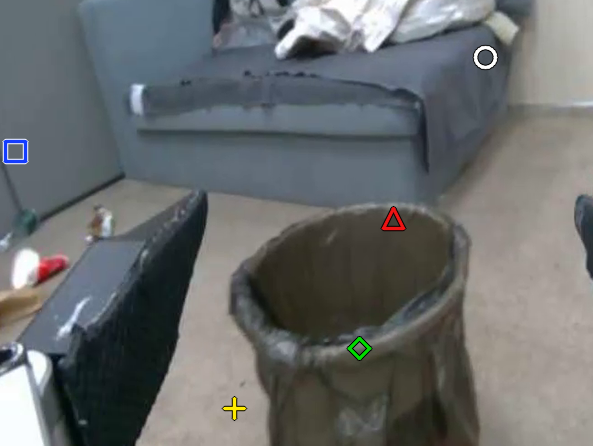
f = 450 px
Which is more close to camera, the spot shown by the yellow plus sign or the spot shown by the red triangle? the spot shown by the red triangle
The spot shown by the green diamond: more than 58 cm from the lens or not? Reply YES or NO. NO
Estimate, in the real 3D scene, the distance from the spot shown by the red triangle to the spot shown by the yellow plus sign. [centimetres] 37.5 cm
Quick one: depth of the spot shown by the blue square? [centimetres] 172.3 cm
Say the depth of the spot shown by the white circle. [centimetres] 119.4 cm
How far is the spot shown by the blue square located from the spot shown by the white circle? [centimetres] 163.6 cm
